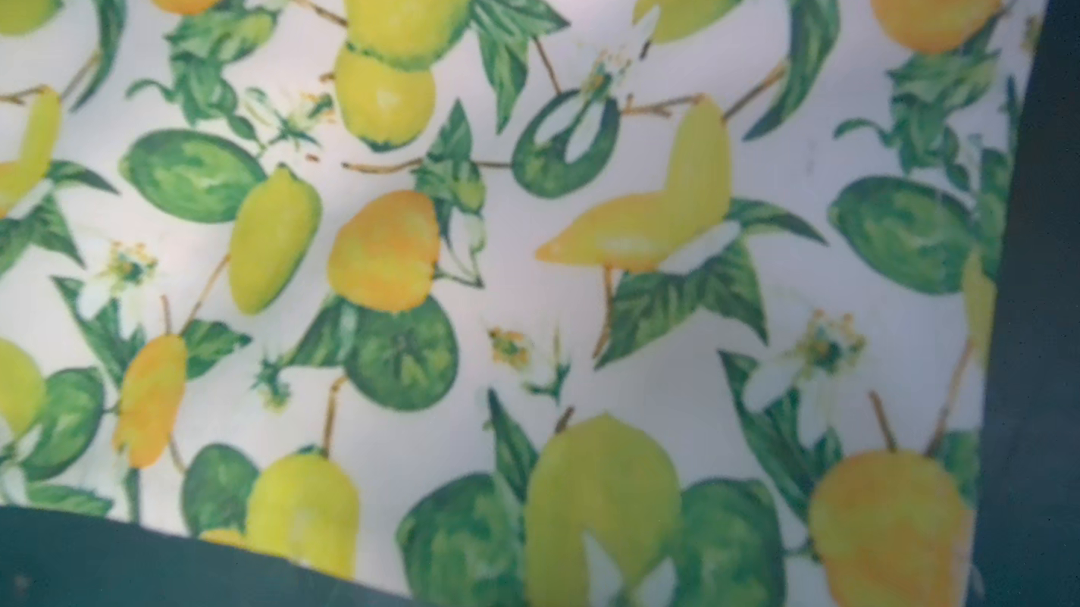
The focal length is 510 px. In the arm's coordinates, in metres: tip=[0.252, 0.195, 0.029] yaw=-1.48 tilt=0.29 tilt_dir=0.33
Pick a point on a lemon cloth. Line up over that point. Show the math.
Lemon cloth: pixel (436, 217)
Spot straight below the gripper: (619, 558)
Offset right in the image ~ -0.039 m
Offset up in the image ~ 0.056 m
Image right, in the arm's axes = (cos(yaw), sin(yaw)) = (cos(-1.48), sin(-1.48)) = (0.091, -0.996)
Image up, in the arm's axes = (-sin(yaw), cos(yaw)) = (0.996, 0.091)
Move = offset right * image right + offset up * image up = -0.039 * (0.091, -0.996) + 0.056 * (0.996, 0.091) = (0.052, 0.044) m
Target = tip + move = (0.252, 0.195) + (0.052, 0.044) = (0.304, 0.239) m
Distance to move = sqrt(0.052**2 + 0.044**2) = 0.068 m
Lined up to begin with (within 0.02 m)? 0.068 >= 0.02, so no
